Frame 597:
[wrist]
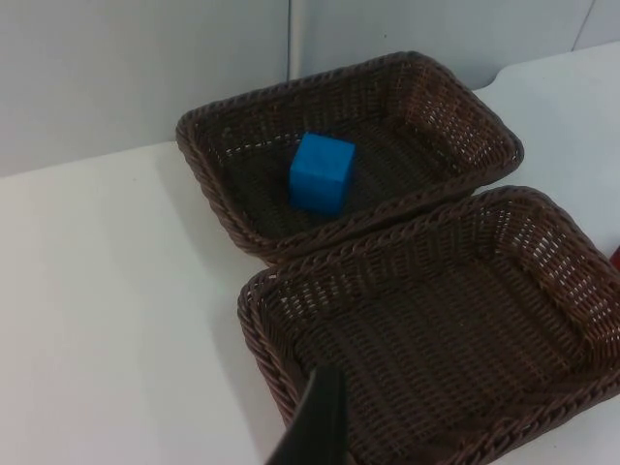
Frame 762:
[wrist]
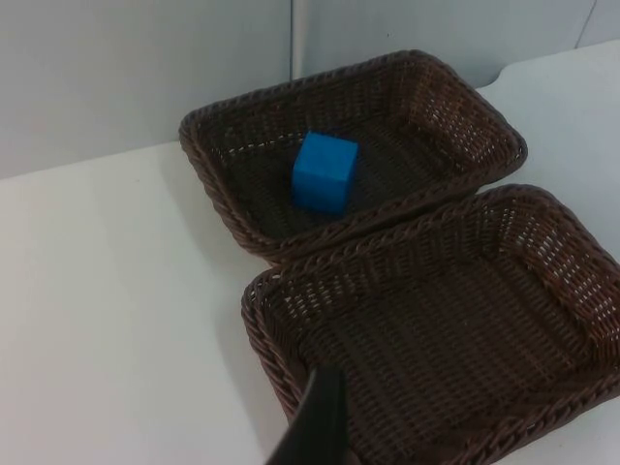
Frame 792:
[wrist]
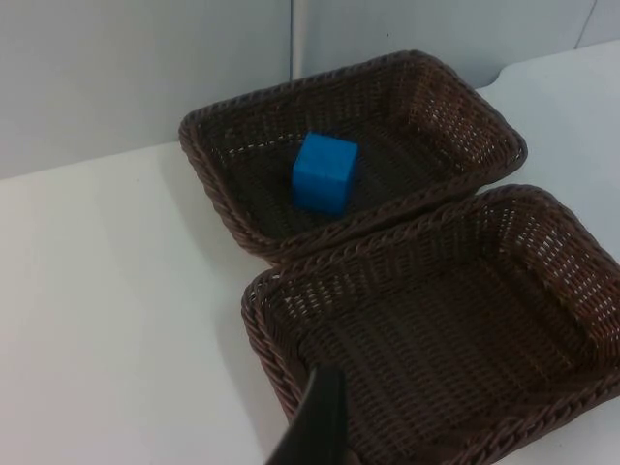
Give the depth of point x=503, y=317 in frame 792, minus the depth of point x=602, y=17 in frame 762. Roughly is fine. -26 centimetres.
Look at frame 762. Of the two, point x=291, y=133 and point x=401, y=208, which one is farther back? Point x=291, y=133.
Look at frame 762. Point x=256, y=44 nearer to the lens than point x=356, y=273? No.
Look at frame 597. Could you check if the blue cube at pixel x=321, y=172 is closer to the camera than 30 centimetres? No.
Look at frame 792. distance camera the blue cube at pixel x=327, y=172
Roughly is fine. 52 centimetres.
